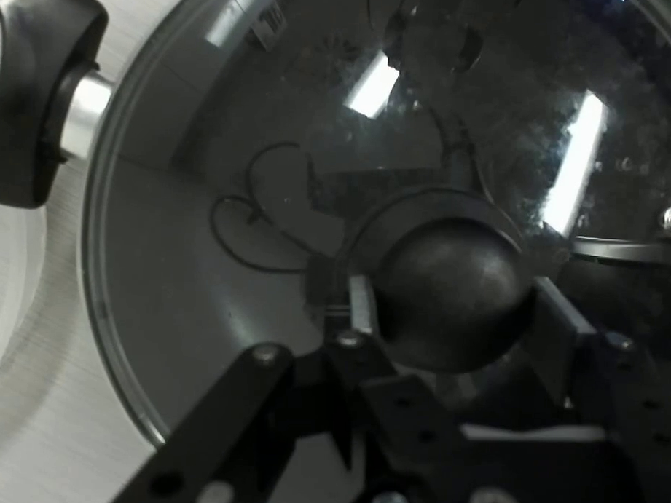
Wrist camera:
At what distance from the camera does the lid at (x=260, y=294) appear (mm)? 209 millimeters.
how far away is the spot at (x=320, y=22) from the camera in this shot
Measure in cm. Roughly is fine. 19 centimeters.
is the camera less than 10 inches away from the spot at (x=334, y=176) Yes.
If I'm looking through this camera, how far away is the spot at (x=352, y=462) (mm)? 112 millimeters.
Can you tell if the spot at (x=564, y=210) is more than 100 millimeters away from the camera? Yes.
